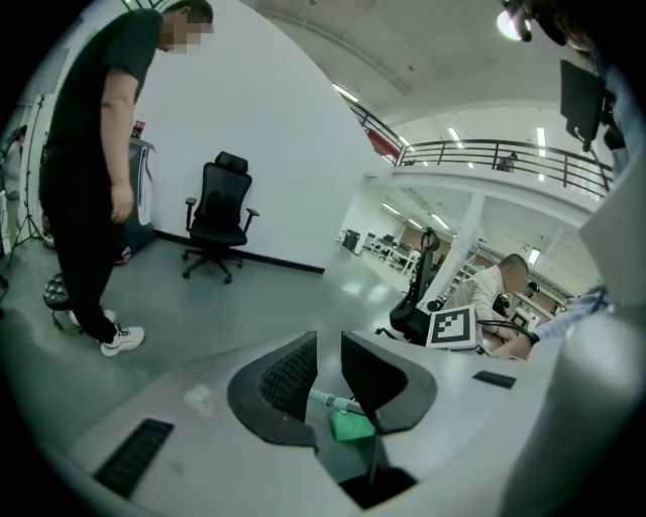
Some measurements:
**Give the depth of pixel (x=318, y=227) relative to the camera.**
2.19 meters

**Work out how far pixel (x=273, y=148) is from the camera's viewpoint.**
1.51 meters

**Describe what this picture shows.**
A wide-angle view from a gripper shows its two dark jaws in front of a large indoor workspace with people and black office chairs.

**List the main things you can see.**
Gripper jaws, a green object, office chairs, people, a black-and-white square marker, a white wall and a railed balcony are in view.

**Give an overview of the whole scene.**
The gripper's dark jaws are at the bottom centre, with a green object visible between them. A person in dark clothes stands on the left, an empty black office chair is by a white wall, and people are on the right near a black-and-white marker. Behind them is a bright, open room with an upper level edged by a railing.

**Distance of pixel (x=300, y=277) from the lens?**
2.15 meters

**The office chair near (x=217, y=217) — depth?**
1.41 meters

